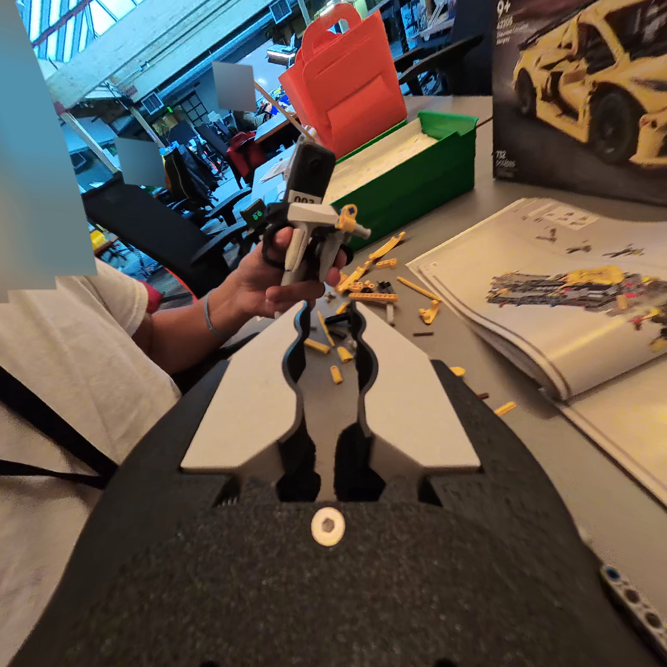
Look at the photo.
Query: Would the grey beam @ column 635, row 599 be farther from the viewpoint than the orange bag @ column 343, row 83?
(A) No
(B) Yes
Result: (A)
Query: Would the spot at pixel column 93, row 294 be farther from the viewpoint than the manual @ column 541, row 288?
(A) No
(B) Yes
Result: (B)
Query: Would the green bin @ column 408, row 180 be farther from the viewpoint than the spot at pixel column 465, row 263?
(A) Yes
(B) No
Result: (A)
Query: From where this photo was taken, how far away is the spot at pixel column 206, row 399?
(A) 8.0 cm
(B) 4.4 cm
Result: (A)
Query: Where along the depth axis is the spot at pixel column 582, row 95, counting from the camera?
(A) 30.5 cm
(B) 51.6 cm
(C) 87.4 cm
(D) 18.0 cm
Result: (A)
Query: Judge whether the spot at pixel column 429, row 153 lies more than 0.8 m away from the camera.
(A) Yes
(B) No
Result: (B)
